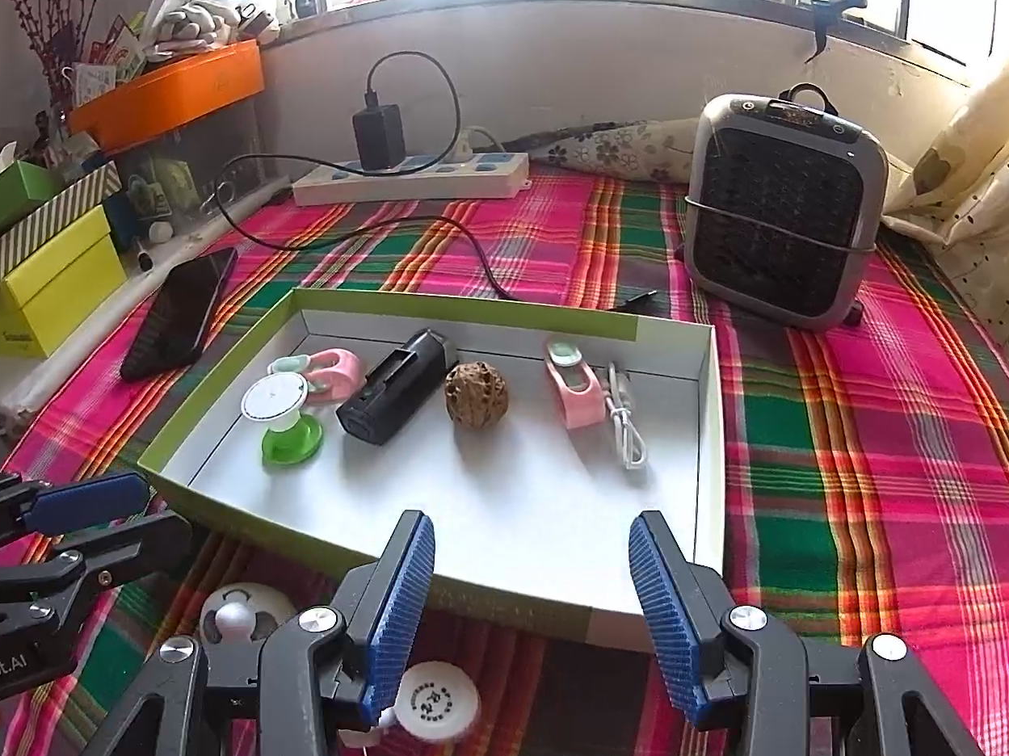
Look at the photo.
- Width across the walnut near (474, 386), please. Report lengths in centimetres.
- 2.8 centimeters
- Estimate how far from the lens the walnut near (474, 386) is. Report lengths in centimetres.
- 21.5 centimeters
